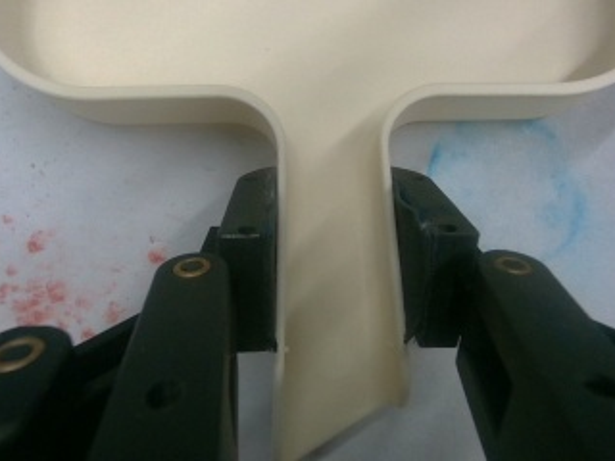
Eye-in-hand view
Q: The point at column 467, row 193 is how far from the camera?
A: approximately 0.118 m
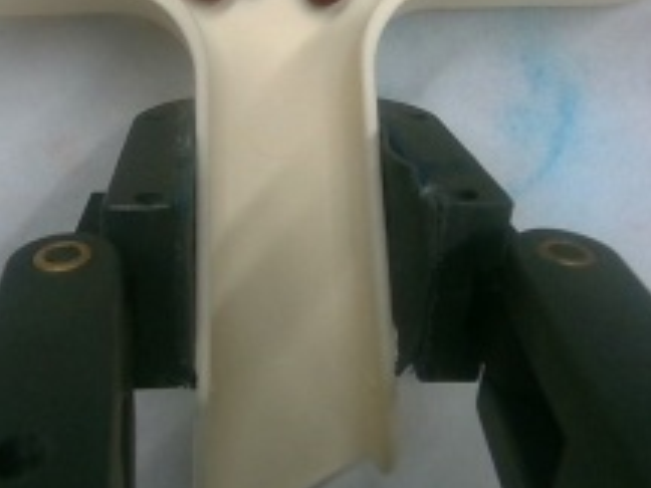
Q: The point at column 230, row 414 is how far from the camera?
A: approximately 0.097 m
